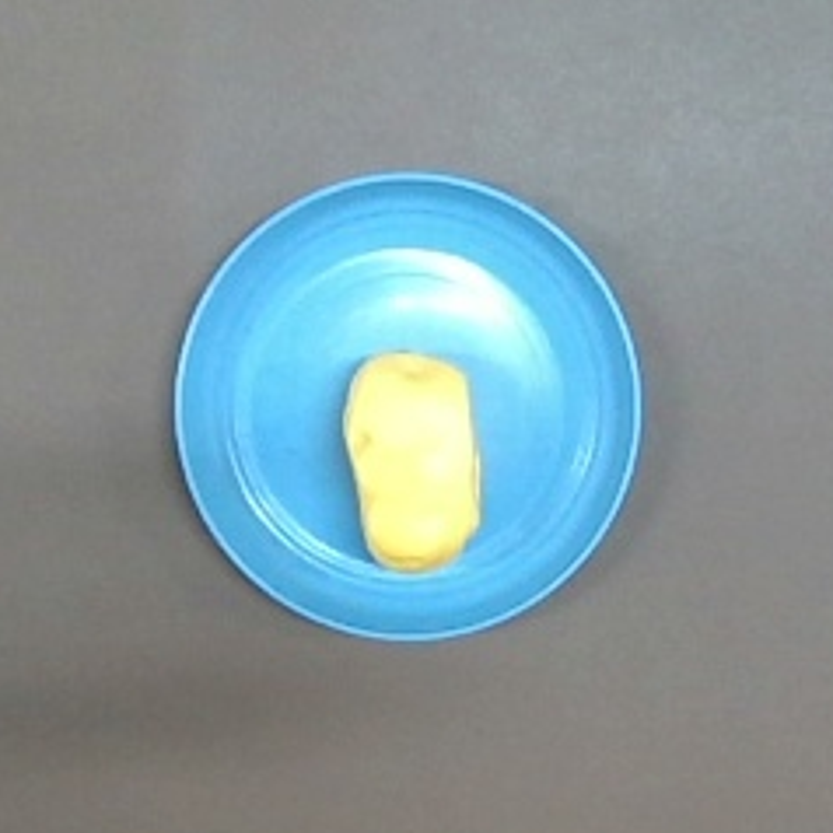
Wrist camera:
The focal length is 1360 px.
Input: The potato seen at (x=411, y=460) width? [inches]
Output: A grasp on the potato seen at (x=411, y=460) requires a jaw opening of about 2.0in.
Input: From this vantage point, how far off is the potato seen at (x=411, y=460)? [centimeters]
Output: The potato seen at (x=411, y=460) is at a depth of 54.7cm.
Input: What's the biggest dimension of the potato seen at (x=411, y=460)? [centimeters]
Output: End to end, the potato seen at (x=411, y=460) spans about 8.7cm.
